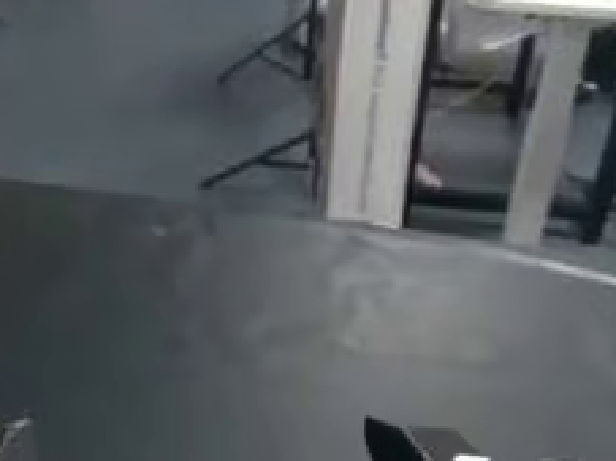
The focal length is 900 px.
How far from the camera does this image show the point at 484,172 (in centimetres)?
285.2

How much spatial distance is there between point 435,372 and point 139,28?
3.660m

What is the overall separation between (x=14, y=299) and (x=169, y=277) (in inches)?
3.63

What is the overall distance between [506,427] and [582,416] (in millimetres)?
42

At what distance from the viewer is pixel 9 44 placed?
140.05 inches

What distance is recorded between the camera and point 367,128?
1.316m

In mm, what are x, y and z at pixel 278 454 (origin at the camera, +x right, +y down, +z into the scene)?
(-15, 101, 405)

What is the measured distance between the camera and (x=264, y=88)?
3340mm

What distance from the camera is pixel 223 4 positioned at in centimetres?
441.7

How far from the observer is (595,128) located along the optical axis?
127.08 inches

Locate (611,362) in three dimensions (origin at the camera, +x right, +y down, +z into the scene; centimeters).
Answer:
(15.8, 7.0, 50.5)

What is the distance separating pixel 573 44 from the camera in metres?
1.436

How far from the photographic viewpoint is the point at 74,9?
4113 mm

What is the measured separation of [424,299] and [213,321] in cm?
12.8

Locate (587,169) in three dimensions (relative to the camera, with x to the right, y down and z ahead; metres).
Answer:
(0.828, -0.185, 2.879)

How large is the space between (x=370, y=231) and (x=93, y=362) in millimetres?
228

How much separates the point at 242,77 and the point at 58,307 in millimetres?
3001

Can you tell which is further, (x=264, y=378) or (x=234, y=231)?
(x=234, y=231)

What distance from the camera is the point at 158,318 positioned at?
0.488 metres
